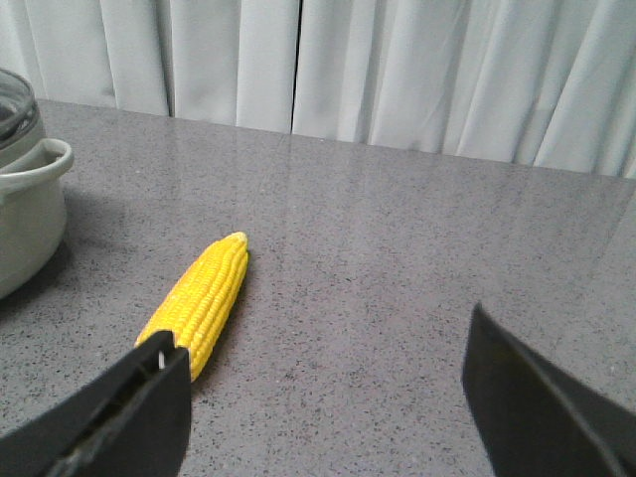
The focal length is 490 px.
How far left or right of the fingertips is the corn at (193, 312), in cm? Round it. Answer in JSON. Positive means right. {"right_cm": -9}
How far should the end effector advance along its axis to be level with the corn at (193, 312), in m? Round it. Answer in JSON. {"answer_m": 0.22}
